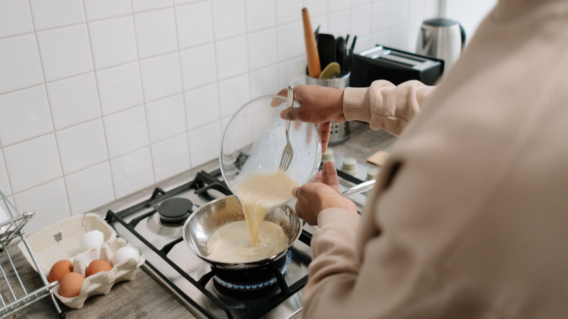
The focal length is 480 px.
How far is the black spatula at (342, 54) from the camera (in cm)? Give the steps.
Edge pixels: (340, 36), (342, 75)
Physical span ≈ 12.1 cm
Span in the image = √((342 - 340)² + (75 - 36)²) = 39 px
Depth = focal length · physical span / span in the image = 480 · 12.1 / 39 = 148.9 cm
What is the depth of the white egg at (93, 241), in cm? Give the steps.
Edge pixels: (79, 244), (104, 235)
Physical span ≈ 5.7 cm
Span in the image = √((104 - 79)² + (244 - 235)²) = 27 px
Depth = focal length · physical span / span in the image = 480 · 5.7 / 27 = 101.3 cm
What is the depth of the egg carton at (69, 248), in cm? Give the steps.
Edge pixels: (55, 295), (139, 251)
Physical span ≈ 20.8 cm
Span in the image = √((139 - 55)² + (295 - 251)²) = 95 px
Depth = focal length · physical span / span in the image = 480 · 20.8 / 95 = 105.1 cm
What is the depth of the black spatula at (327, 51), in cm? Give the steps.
Edge pixels: (321, 33), (322, 70)
Physical span ≈ 11.3 cm
Span in the image = √((322 - 321)² + (70 - 33)²) = 37 px
Depth = focal length · physical span / span in the image = 480 · 11.3 / 37 = 146.6 cm
